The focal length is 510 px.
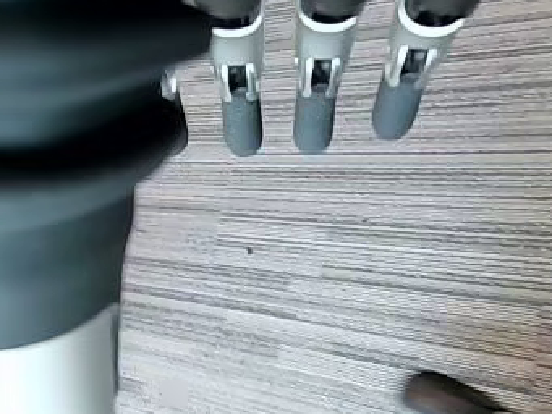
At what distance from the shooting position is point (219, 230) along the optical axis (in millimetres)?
800

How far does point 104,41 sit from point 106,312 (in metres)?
0.040

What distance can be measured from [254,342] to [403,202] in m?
0.277

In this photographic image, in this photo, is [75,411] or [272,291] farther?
[272,291]

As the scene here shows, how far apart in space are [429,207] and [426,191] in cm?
2.3

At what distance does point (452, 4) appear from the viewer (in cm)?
11.6

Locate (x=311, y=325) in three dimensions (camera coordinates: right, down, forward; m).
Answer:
(0.047, 0.162, 0.694)

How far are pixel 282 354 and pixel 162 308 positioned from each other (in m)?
0.216

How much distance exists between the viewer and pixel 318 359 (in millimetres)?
676

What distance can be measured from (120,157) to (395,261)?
647mm

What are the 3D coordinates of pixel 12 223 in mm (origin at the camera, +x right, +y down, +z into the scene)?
(-31, 2, 57)

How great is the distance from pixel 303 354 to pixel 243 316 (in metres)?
0.106

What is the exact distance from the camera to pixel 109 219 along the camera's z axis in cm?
6.8

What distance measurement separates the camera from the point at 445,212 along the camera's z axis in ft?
2.236

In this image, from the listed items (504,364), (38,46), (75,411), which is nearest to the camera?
(38,46)

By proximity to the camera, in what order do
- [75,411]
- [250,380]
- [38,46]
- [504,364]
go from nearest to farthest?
[38,46] → [75,411] → [504,364] → [250,380]

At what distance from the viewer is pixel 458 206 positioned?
678mm

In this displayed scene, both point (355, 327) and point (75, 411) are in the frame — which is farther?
point (355, 327)

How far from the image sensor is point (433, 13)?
0.415 ft

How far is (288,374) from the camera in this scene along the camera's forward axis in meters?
0.683

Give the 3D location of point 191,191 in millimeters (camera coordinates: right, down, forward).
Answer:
(-141, -26, 845)

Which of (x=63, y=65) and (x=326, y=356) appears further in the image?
(x=326, y=356)

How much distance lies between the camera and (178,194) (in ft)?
2.804
